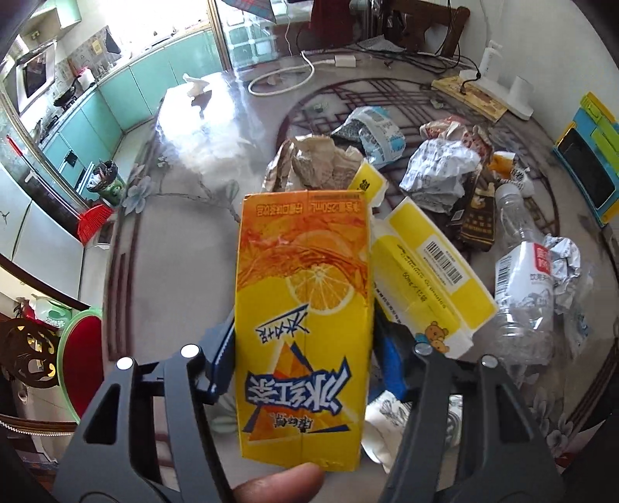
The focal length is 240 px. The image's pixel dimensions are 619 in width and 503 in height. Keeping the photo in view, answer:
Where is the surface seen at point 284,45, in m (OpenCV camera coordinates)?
(-0.105, -0.859, 0.766)

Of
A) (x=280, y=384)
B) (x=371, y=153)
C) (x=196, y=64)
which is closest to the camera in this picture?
(x=280, y=384)

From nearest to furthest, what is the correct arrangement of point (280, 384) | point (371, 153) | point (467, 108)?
point (280, 384), point (371, 153), point (467, 108)

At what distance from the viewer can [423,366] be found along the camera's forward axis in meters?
0.07

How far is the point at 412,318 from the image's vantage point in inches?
5.58

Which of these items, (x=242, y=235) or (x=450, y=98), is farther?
(x=450, y=98)

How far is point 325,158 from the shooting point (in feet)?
0.55

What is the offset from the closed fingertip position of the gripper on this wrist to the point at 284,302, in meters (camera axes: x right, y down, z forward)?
(-0.009, -0.012, -0.040)

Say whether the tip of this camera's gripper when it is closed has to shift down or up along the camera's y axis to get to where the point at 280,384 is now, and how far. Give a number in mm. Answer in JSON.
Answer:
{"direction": "down", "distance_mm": 21}

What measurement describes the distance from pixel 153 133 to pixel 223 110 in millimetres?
146

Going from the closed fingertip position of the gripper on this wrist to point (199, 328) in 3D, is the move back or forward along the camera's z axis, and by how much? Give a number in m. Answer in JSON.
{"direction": "forward", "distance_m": 0.044}

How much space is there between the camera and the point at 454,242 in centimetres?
19.3

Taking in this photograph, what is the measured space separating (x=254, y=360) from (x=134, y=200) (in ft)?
0.96

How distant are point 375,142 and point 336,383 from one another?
9.22 inches

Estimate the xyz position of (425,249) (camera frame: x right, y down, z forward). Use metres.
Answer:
(0.088, 0.005, 0.163)

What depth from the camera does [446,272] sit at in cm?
15.2

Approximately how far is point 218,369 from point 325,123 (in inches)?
12.00

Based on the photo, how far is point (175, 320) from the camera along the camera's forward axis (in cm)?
17.8

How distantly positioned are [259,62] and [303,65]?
125 mm

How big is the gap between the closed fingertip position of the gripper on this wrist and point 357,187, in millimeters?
91

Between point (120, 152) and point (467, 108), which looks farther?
point (120, 152)

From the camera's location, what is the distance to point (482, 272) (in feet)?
0.58

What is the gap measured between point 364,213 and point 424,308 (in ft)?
0.28

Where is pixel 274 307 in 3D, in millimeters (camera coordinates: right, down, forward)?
(-13, 25, 90)

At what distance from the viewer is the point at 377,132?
233mm

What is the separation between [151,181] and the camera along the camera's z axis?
10.61 inches

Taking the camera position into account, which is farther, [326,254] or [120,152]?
[120,152]
